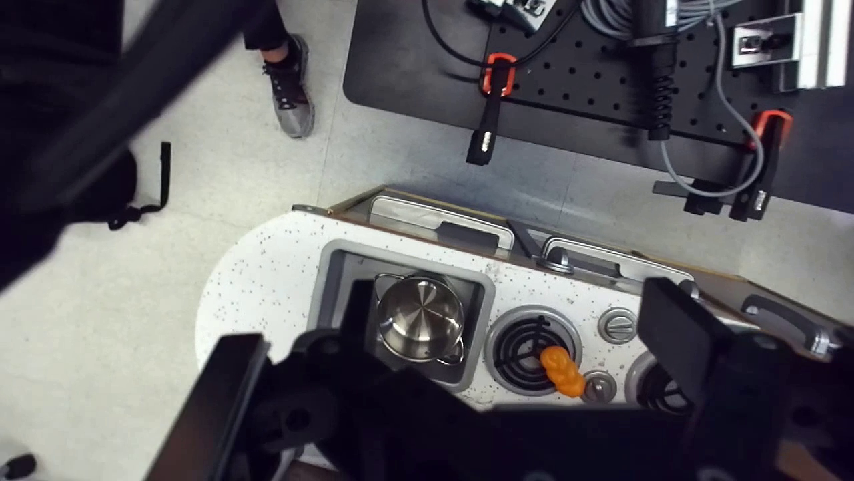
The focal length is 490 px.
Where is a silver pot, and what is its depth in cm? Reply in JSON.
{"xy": [421, 320], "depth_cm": 73.1}
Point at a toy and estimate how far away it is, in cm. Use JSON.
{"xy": [563, 371], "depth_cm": 65.7}
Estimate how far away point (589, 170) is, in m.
1.212
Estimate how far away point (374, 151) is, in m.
1.286
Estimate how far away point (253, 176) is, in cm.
132.9
